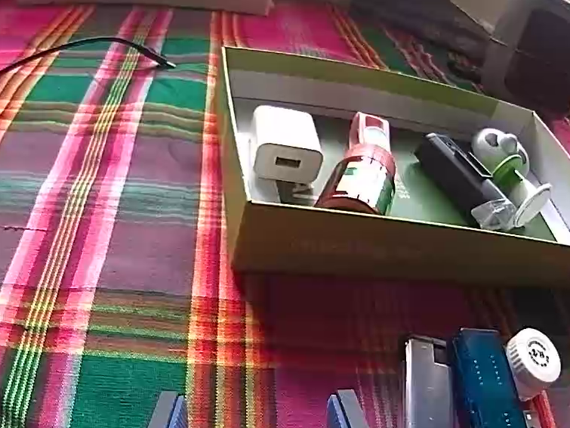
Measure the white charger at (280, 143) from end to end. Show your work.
Real size ≈ 3.3 cm
Opposite edges: (251, 141), (320, 147)
Size in pixels = √((320 − 251)² + (147 − 141)²) = 69 px
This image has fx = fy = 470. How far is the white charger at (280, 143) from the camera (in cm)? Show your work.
Distance from the camera = focal length × real size / size in pixels = 470 × 3.3 / 69 = 22.5 cm
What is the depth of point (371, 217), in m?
0.169
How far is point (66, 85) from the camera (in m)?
0.260
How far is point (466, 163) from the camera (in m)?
0.239
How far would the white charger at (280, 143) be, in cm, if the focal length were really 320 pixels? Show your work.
Distance from the camera = focal length × real size / size in pixels = 320 × 3.3 / 69 = 15.3 cm
